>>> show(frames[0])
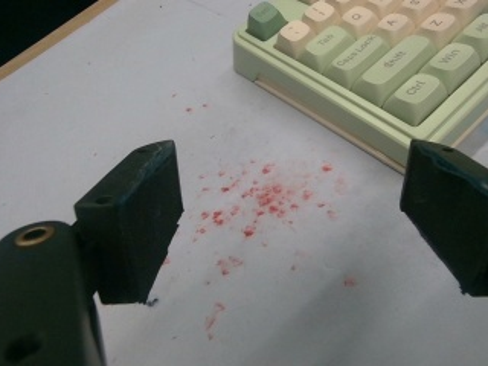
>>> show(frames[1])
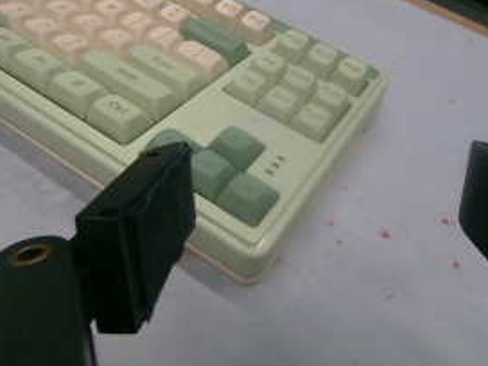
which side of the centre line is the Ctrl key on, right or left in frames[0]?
Right
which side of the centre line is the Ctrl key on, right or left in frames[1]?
Left
